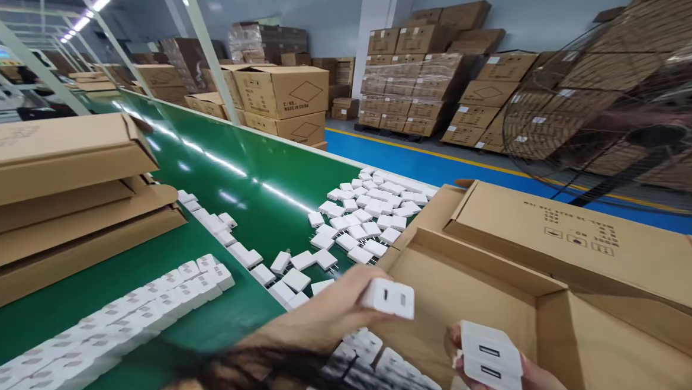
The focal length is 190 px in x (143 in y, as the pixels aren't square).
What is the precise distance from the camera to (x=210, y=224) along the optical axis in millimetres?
474

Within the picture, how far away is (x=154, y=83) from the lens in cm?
191.0

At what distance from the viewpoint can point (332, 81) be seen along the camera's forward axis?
3.674 m

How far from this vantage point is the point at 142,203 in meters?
0.320

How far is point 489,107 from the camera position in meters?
1.998

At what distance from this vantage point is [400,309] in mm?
202

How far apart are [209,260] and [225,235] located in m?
0.159

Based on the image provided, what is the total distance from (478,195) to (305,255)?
0.503 m

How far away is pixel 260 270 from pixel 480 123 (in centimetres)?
265.0

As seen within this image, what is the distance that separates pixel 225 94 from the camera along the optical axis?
99.2 cm

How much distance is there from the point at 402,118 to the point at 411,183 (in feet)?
7.212

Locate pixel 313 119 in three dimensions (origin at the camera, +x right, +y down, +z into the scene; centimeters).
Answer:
(-21.2, -63.1, 115.6)

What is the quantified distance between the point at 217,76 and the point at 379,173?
1.120m

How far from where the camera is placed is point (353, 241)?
46.1cm

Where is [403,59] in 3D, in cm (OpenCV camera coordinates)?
(58.8, -189.5, 202.9)

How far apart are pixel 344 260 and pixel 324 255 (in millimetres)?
55

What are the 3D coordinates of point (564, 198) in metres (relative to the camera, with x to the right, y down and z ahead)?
(0.795, 0.013, 0.799)

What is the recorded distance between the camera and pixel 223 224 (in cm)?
46.5
